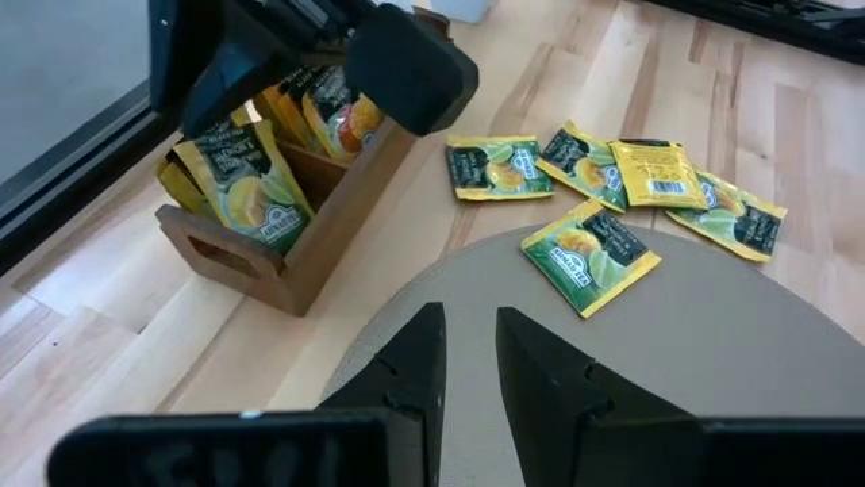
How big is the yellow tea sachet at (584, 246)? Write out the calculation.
Real size ≈ 6.4 cm
Edge pixels: (559, 219), (623, 289)
Size in the image = √((623 − 559)² + (289 − 219)²) = 95 px
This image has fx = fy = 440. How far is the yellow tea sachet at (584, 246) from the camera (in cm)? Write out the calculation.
Distance from the camera = focal length × real size ÷ size in the image = 440 × 6.4 ÷ 95 = 29.6 cm
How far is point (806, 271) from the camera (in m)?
0.31
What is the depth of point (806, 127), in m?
0.40
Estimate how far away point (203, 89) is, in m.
0.18
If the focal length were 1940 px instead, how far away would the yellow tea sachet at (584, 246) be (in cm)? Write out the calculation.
Distance from the camera = focal length × real size ÷ size in the image = 1940 × 6.4 ÷ 95 = 130.7 cm
